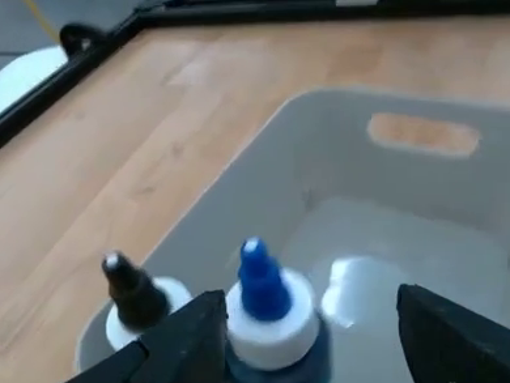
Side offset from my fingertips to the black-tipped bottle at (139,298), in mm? 46mm to the left.
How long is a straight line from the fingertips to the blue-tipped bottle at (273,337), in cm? 1.7cm.
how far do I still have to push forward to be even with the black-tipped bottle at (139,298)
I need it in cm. 0.5cm.
